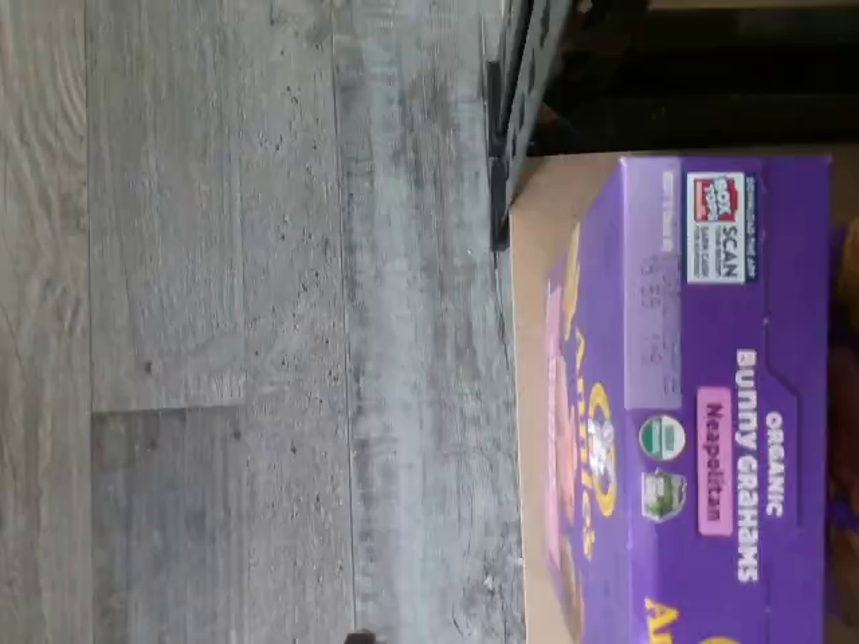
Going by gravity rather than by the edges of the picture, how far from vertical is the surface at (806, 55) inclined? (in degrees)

73°.

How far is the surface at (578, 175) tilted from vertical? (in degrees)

86°.

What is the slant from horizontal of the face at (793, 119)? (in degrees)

76°.

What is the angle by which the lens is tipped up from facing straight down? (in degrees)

6°.

